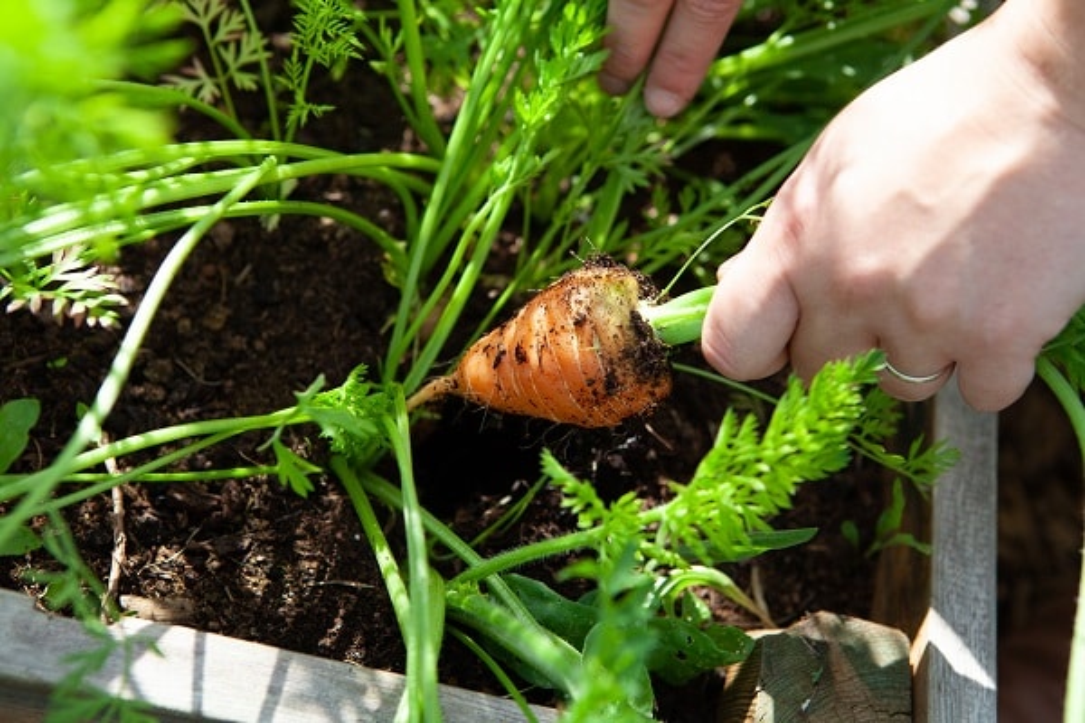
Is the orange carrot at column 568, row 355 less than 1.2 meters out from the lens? Yes
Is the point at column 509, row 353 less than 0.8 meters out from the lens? Yes
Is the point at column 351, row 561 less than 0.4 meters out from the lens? No
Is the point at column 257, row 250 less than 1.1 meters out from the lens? Yes
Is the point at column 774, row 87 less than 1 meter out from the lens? Yes
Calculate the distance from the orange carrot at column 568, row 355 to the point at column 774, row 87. 18.0 centimeters
